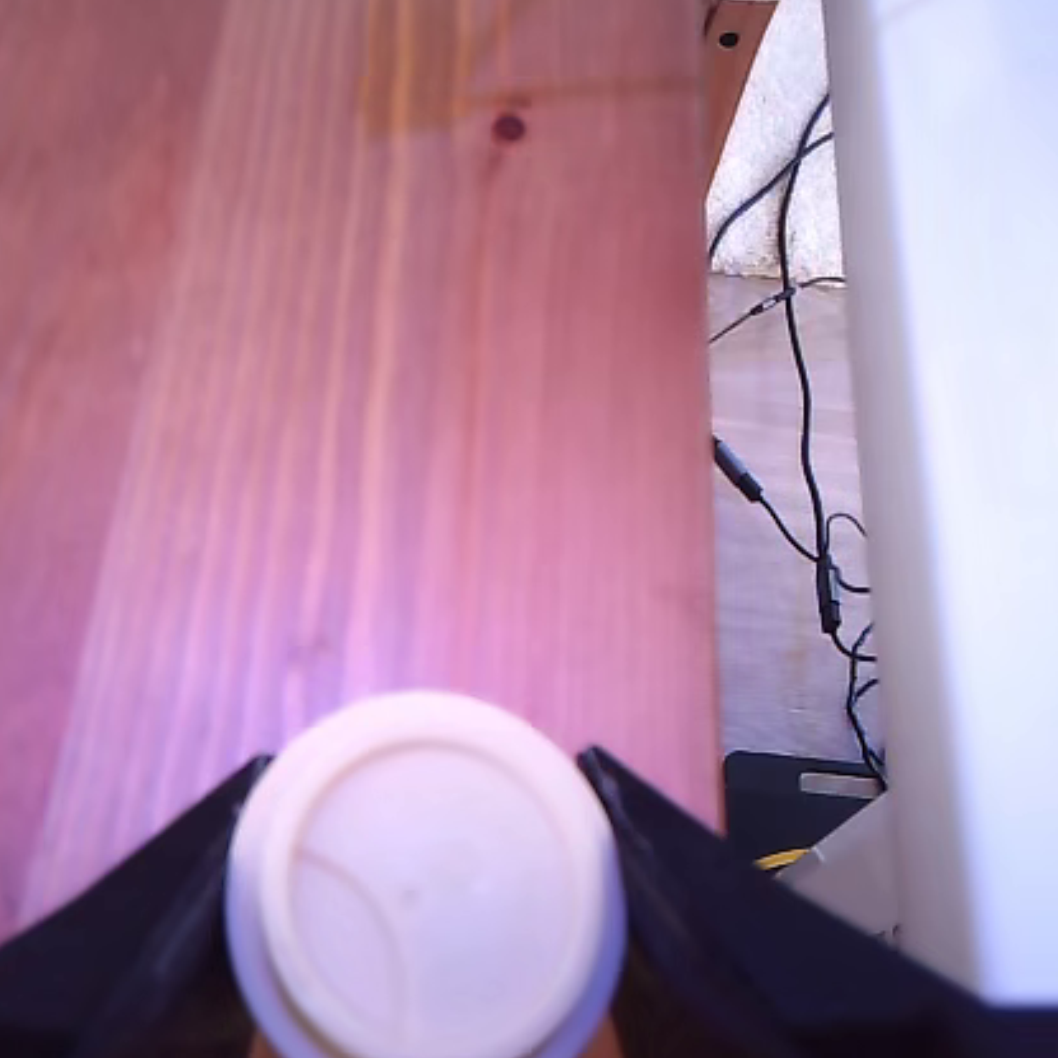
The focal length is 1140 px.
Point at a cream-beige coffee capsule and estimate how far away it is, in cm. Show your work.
Pixel: (425, 901)
Endpoints: (227, 910), (624, 910)
Size in the image = 624 - 227 = 397 px
Actual size ≈ 3.5 cm
Depth = focal length * actual size / size in the image = 1140 * 3.5 / 397 = 10.1 cm
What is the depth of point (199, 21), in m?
0.204
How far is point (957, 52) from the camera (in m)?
0.198
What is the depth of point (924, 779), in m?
0.152
